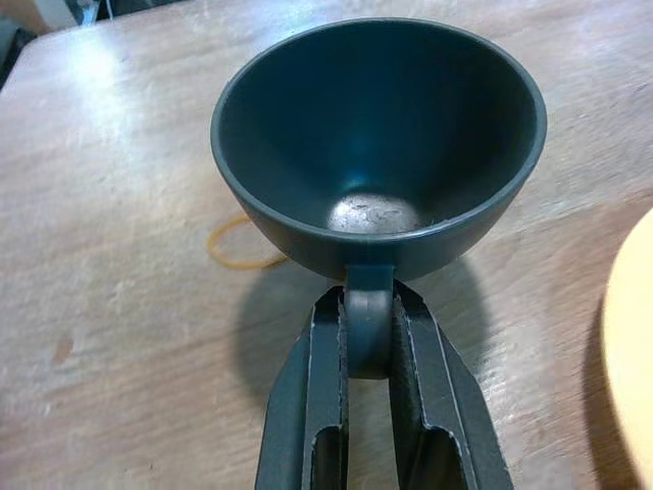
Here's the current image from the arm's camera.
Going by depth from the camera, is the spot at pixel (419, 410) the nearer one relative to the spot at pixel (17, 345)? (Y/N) Y
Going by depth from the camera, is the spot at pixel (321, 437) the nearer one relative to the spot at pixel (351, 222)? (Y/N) Y
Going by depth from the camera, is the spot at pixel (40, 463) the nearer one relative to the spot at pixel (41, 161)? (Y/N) Y
